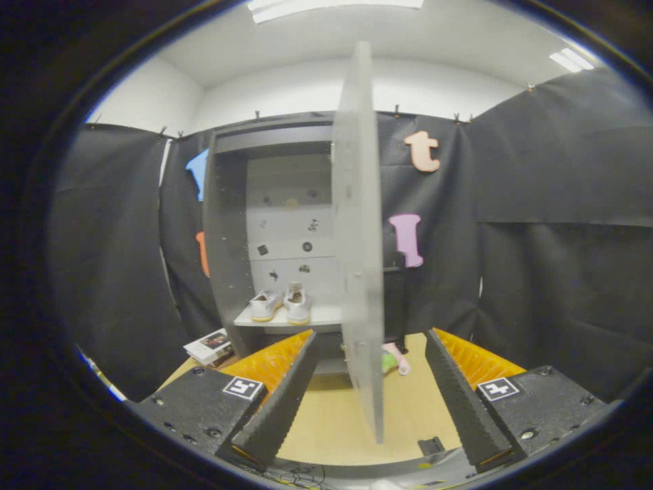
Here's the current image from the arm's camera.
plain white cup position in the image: no plain white cup visible
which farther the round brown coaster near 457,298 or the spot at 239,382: not in frame
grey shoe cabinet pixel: 230,237
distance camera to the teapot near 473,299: not found
